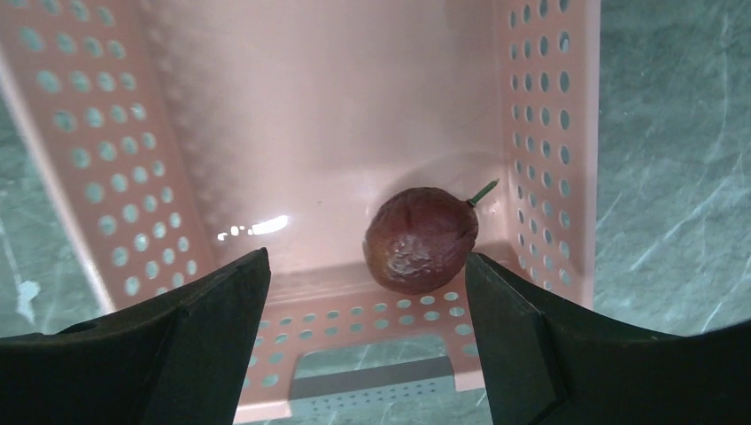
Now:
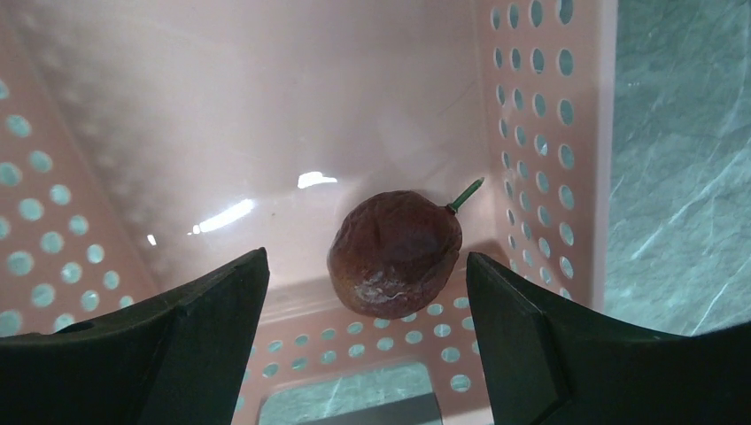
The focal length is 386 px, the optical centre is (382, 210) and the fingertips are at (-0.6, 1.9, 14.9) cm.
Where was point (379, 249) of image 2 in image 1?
[409, 227]
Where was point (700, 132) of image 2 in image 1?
[688, 158]
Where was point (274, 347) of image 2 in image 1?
[309, 319]
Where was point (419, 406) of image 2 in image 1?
[434, 367]
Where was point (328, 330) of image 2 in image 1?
[356, 308]
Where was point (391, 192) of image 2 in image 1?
[421, 187]
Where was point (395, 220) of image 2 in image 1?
[423, 207]
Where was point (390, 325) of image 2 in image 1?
[411, 306]
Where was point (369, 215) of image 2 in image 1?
[402, 203]
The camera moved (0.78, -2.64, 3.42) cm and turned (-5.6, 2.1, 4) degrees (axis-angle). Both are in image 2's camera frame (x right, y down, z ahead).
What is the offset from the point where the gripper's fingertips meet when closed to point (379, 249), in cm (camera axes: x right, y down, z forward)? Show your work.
Match in image 1: (409, 227)
Lens distortion: small
Without the rotation = (409, 227) rotated by (5.6, -2.1, -4) degrees = (395, 188)
Disparity in y = 188 - 249 = -61 px
Pixels from centre = 188 - 210 = -22 px
Depth = (focal length × move down - pixels from centre × move ahead) / disparity = (386 × (-2.64) - (-22) × 3.42) / (-61) = (-1019.04 - (-75.24)) / (-61) = -943.8 / (-61) = 15.5 cm
Right of the camera = (x - centre x) × depth / focal length = (379 - 382) × 15.5 / 386 = -0.1 cm
Down from the camera = (y - centre y) × depth / focal length = (249 - 210) × 15.5 / 386 = 1.6 cm
From the fingertips = (right, down, depth) - fingertips = (-0.1, 1.6, 15.5) - (-0.6, 1.9, 14.9) = (0.5, -0.3, 0.6) cm
Is that point where the fingertips would close? maybe
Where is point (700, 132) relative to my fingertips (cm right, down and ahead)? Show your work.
Match in image 1: (688, 158)
Lens distortion: small
Without the rotation = (688, 158) rotated by (5.6, -2.1, -4) degrees = (666, 100)
Disparity in x = 666 - 700 = -34 px
Pixels from centre = 666 - 382 = 284 px
Depth = (focal length × move right - pixels from centre × move ahead) / disparity = (386 × 0.78 - 284 × 3.42) / (-34) = (301.08 - 971.28) / (-34) = -670.2 / (-34) = 19.7 cm
Right of the camera ≈ 16.5 cm
Down from the camera ≈ -4.1 cm
From the fingertips = (right, down, depth) - fingertips = (16.5, -4.1, 19.7) - (-0.6, 1.9, 14.9) = (17.1, -6.0, 4.8) cm
Is that point where the fingertips would close? no
